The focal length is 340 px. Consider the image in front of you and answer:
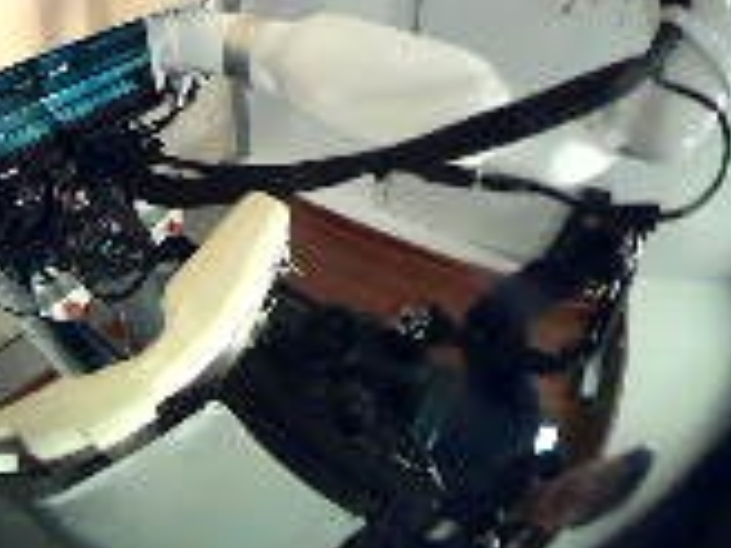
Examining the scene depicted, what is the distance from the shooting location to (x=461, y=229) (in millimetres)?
1613

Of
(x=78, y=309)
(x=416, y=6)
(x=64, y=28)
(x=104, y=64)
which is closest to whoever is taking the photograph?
(x=64, y=28)

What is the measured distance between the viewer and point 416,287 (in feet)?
5.152

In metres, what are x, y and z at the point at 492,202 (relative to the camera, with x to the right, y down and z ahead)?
(0.515, -0.238, 1.443)

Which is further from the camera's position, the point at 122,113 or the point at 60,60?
the point at 122,113

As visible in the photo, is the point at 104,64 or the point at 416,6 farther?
the point at 416,6

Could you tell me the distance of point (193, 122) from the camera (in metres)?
1.326

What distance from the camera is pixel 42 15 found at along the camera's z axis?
15.1 centimetres

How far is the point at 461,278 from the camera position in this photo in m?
1.596

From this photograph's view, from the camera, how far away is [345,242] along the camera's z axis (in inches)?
64.27

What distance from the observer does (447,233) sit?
165.8 cm

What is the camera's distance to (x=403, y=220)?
1.701 metres

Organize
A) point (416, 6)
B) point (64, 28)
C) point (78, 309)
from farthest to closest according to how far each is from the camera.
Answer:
point (416, 6) > point (78, 309) > point (64, 28)

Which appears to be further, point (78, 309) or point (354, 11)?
point (354, 11)

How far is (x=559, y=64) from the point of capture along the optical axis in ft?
3.123

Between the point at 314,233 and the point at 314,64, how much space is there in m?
1.391

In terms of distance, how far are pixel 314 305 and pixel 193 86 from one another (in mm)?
473

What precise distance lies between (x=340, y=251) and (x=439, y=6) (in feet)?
3.567

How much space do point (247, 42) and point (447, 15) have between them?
92.1 cm

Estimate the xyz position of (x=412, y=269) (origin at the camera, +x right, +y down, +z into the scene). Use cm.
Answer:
(19.4, -1.3, 159.8)

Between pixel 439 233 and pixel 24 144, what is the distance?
1.597m

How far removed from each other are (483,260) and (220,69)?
4.839 feet

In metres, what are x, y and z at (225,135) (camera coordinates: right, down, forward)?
(-0.720, -0.659, 1.597)
